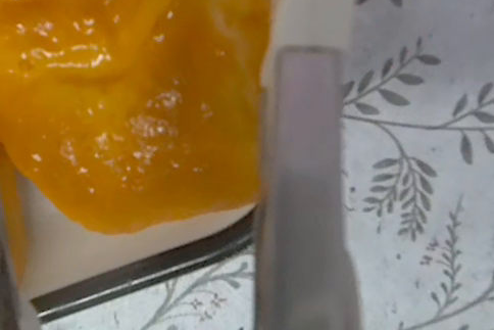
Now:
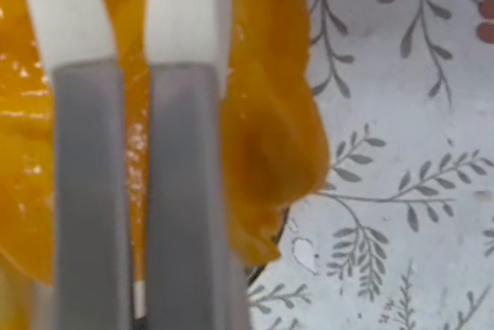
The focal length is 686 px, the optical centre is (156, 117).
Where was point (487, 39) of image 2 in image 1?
out of view
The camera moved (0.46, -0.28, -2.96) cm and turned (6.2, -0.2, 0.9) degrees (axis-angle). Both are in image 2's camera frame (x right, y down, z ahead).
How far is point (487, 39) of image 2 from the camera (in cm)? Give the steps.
In image 1: out of view, so can't triangulate
Depth ≈ 19.8 cm
